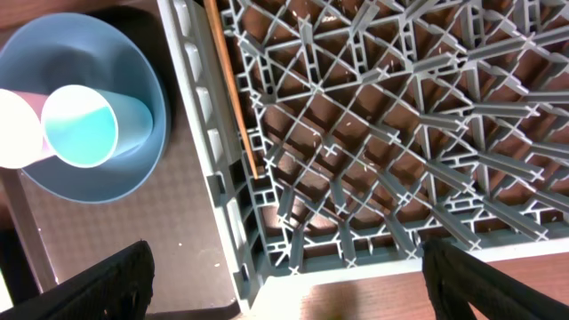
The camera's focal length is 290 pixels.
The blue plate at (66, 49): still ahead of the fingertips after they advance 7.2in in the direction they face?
Yes.

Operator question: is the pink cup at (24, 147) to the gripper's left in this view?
Yes.

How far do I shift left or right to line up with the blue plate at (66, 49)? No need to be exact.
Estimate: 25cm to the left.

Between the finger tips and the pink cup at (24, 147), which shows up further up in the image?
The pink cup at (24, 147) is further up in the image.

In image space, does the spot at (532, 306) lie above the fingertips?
No.

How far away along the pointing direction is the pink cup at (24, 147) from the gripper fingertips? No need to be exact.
Roughly 19cm.

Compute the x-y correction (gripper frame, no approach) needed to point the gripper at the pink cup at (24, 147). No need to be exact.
Move the gripper 26cm to the left and 4cm down.

